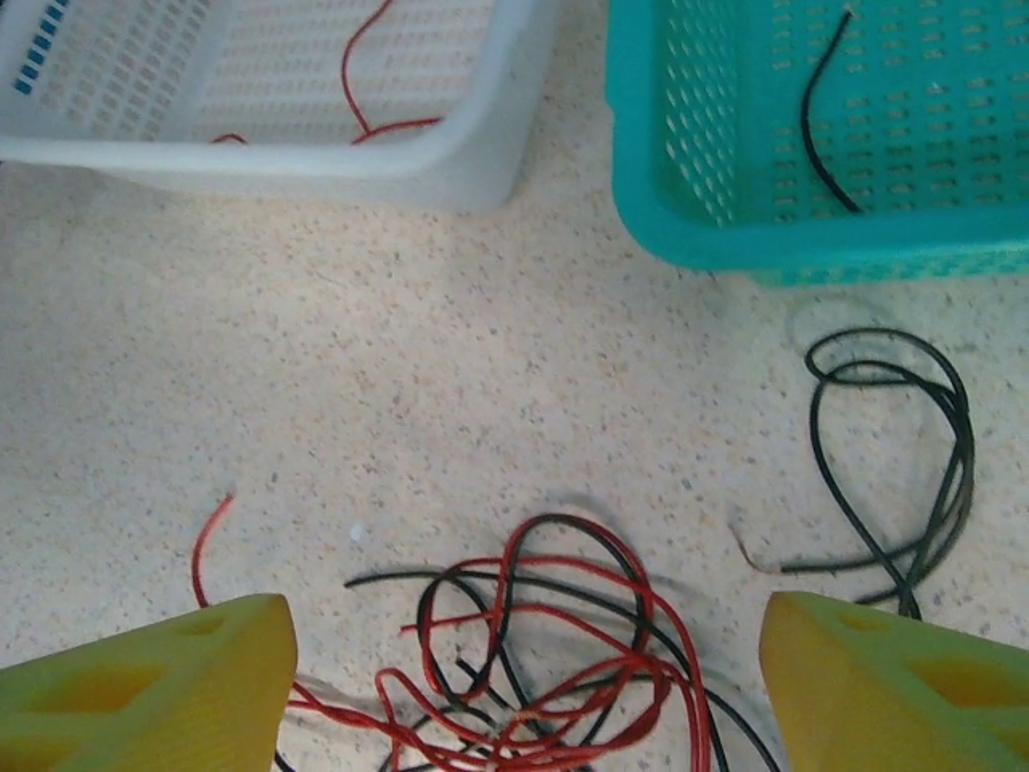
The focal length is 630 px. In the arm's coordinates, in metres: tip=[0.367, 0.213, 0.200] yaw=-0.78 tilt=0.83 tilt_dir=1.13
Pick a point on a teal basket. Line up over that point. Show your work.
Teal basket: at (920, 108)
Spot straight below the gripper: (680, 603)
Error right in the image ≈ 0.121 m
Error up in the image ≈ 0.202 m
Image right, in the arm's axes = (cos(yaw), sin(yaw)) = (cos(-0.78), sin(-0.78)) = (0.711, -0.703)
Image up, in the arm's axes = (-sin(yaw), cos(yaw)) = (0.703, 0.711)
Move = error right × image right + error up × image up = 0.121 × (0.711, -0.703) + 0.202 × (0.703, 0.711) = (0.228, 0.059) m
Goal = tip + move = (0.367, 0.213) + (0.228, 0.059) = (0.595, 0.272) m
Distance to move = √(0.228² + 0.059²) = 0.236 m
Lined up to begin with (within 0.02 m)? 0.236 ≥ 0.02, so no
